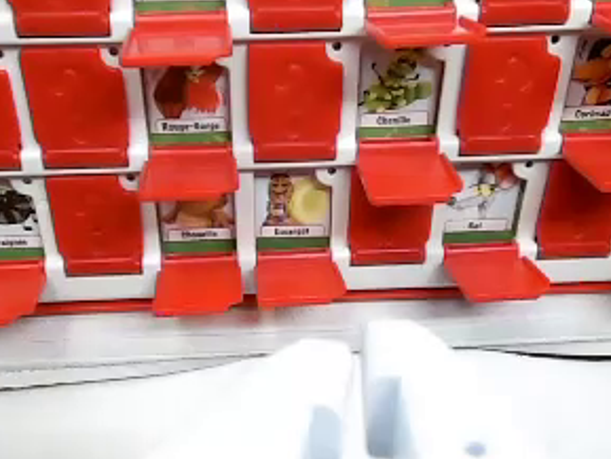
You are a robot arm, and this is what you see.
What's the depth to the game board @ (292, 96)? 8.7 in
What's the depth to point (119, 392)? 10.5 in
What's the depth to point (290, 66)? 8.5 in
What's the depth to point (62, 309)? 10.0 in
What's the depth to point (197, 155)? 8.9 in
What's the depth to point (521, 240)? 10.2 in
